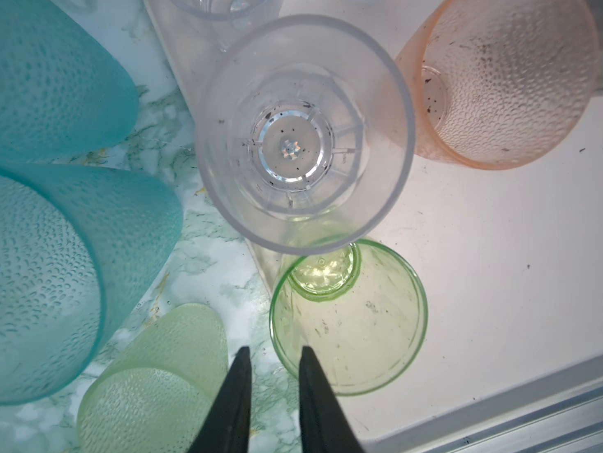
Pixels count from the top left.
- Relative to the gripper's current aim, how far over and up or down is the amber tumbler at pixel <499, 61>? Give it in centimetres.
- Right by 11.9 cm, up by 8.4 cm.
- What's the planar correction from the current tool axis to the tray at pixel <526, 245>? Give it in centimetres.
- Right by 18.7 cm, down by 3.0 cm.
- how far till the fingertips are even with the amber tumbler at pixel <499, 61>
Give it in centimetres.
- Around 9.7 cm.
